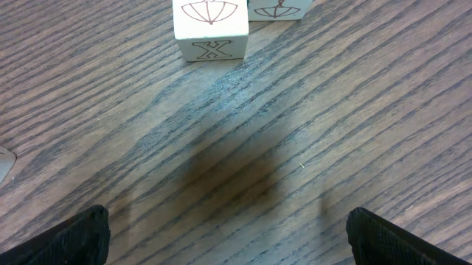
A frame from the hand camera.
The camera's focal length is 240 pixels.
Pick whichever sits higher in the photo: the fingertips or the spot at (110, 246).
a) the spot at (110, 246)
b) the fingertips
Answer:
b
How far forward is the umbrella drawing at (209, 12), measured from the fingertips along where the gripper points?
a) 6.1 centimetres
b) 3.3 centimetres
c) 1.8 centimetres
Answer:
b
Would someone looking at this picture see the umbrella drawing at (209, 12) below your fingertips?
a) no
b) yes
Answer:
a
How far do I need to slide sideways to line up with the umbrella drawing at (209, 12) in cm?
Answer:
1.0 centimetres left
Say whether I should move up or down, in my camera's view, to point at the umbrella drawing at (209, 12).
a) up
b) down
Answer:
a
